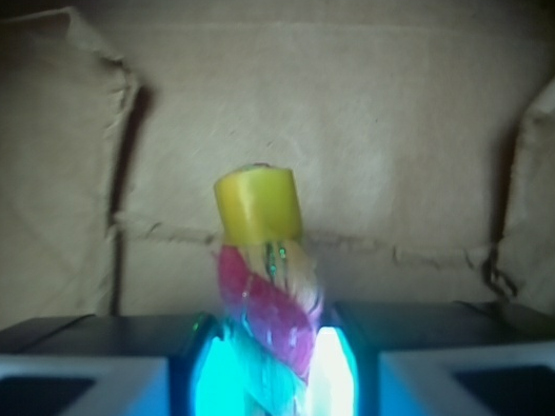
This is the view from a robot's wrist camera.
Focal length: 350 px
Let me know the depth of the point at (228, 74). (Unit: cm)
Roughly 9.8cm from the viewpoint.
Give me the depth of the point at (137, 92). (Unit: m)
Roughly 0.097m.
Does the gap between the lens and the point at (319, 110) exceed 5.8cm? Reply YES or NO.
YES
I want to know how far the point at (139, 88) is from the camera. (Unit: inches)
Close to 3.8in.
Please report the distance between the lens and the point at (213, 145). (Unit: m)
Close to 0.098m.
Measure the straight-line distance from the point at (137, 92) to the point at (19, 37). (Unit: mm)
Estimated: 39mm.
